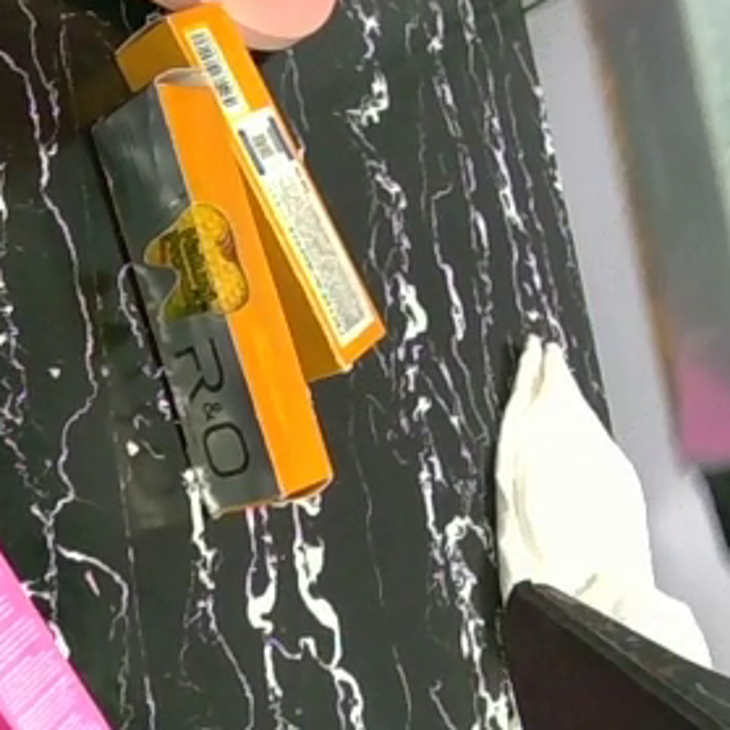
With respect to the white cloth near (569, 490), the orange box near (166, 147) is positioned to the left in the frame.
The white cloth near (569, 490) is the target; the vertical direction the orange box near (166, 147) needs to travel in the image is down.
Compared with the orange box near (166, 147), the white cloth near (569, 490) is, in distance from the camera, farther.
